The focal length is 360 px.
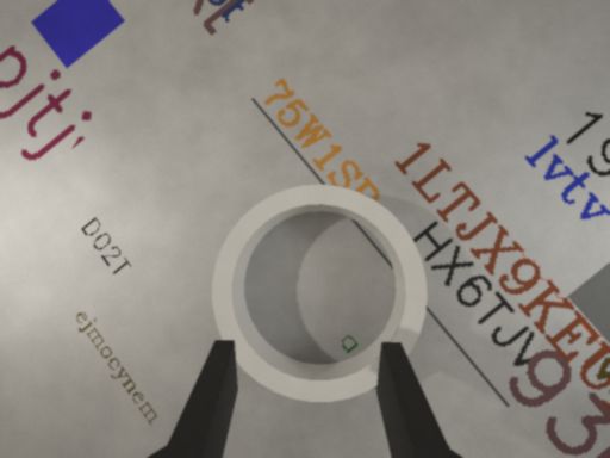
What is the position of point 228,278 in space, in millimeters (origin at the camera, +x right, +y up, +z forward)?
(-34, -22, 162)

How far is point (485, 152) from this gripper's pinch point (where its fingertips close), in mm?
140

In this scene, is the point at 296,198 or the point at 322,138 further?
the point at 322,138

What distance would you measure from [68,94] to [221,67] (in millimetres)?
86

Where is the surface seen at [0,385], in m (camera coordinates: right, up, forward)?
(-0.158, -0.081, 0.189)

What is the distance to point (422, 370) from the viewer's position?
0.176 m

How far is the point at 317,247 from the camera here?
18.4 centimetres

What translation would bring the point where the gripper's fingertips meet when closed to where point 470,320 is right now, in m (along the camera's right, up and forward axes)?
(0.079, -0.002, 0.064)

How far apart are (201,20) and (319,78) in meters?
0.073

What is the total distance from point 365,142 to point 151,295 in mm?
135

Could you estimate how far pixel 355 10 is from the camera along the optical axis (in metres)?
0.193

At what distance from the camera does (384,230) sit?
0.159m

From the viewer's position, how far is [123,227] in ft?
0.629

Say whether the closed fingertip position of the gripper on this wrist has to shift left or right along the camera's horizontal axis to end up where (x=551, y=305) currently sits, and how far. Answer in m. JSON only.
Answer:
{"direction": "right", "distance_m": 0.117}

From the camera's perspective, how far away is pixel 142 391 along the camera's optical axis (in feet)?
0.604

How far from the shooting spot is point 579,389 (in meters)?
0.170

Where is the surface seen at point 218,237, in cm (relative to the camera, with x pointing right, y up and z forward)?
(-4.5, -0.5, 18.8)

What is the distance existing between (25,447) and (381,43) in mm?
277

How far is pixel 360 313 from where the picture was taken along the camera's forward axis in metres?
0.180

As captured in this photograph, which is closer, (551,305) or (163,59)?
(551,305)

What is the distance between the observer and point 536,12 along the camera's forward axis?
0.611 ft

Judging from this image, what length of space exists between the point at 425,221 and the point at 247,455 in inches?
5.69

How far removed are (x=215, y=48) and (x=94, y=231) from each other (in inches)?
4.61

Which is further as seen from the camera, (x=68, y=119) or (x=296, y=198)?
(x=68, y=119)
